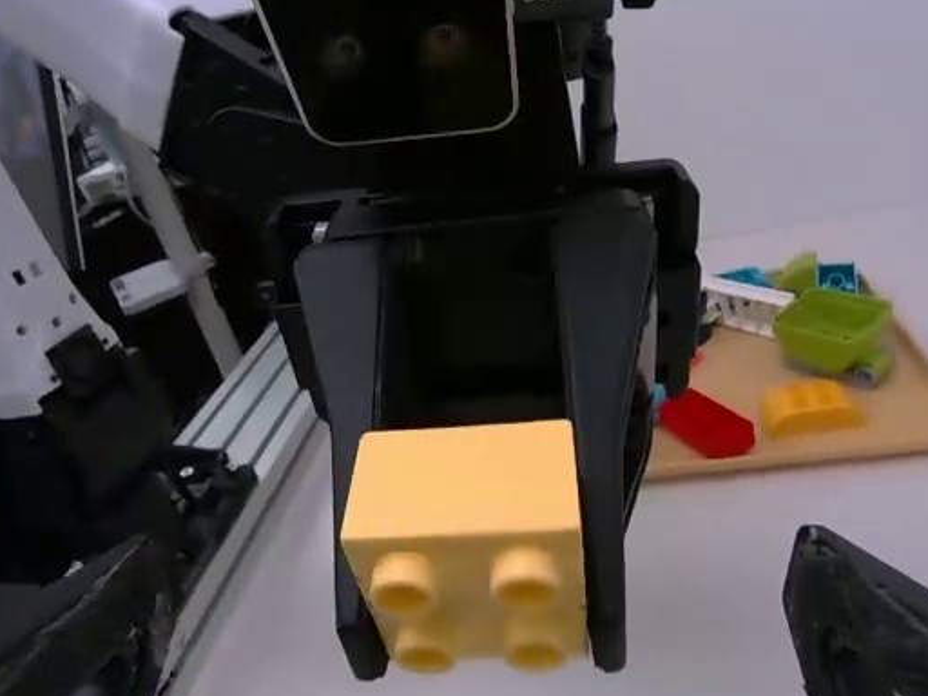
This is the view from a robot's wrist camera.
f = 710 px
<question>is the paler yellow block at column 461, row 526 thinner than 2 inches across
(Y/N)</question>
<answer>Y</answer>
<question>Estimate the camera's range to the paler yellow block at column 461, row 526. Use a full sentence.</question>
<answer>The distance from the camera to the paler yellow block at column 461, row 526 is 3.7 inches.</answer>
